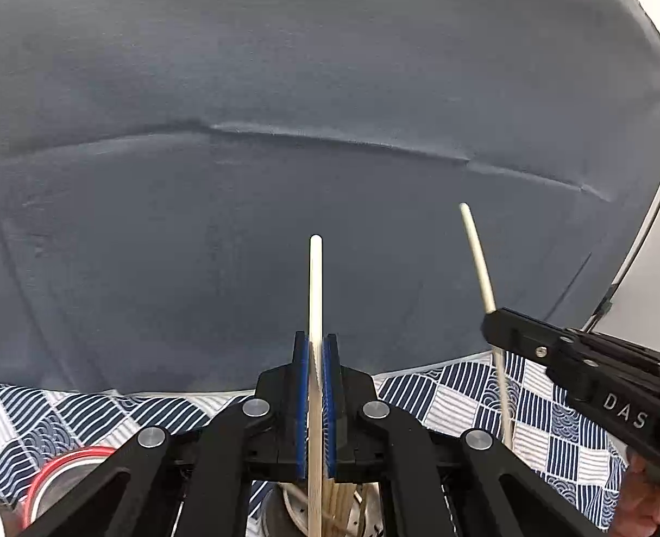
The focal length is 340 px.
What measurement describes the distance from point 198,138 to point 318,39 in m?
0.100

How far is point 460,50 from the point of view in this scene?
198mm

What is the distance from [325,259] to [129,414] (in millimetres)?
299

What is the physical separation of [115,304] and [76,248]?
0.067m

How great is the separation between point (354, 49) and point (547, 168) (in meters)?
0.246

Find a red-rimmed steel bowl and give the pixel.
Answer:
(58, 472)

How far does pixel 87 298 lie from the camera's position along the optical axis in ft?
0.790

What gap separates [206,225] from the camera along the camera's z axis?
0.234 meters

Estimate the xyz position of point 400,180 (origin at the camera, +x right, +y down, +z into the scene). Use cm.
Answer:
(5.6, -7.0, 25.6)

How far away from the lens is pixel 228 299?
28.6 centimetres

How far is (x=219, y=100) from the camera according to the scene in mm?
181

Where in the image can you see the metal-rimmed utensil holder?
(292,532)

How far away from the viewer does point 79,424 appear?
0.933 ft

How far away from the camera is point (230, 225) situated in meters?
0.239

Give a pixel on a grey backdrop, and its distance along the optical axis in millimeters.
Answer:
(259, 124), 199 millimeters

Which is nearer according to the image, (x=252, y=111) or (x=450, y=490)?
(x=450, y=490)

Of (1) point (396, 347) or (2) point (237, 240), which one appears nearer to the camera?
(2) point (237, 240)

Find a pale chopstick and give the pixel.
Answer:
[315,287]

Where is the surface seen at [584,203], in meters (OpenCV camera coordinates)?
(0.347, -0.084, 0.350)

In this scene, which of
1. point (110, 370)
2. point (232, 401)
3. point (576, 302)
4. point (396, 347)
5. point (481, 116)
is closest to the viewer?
point (481, 116)

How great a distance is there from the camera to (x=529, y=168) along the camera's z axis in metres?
0.285
